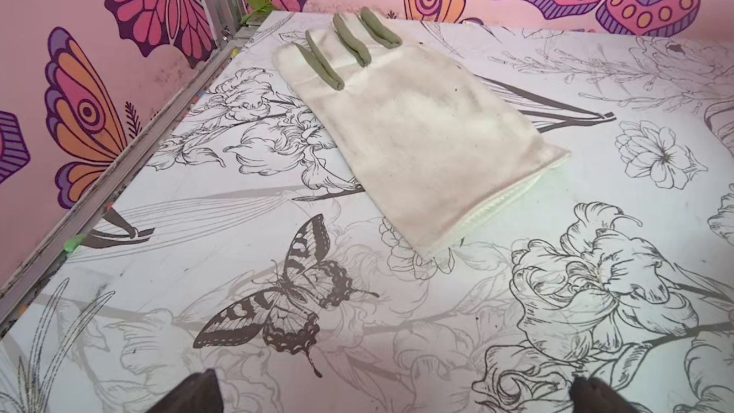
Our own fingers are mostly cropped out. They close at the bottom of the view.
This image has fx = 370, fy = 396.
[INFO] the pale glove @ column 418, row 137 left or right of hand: right
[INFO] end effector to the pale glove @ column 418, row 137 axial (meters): 0.196
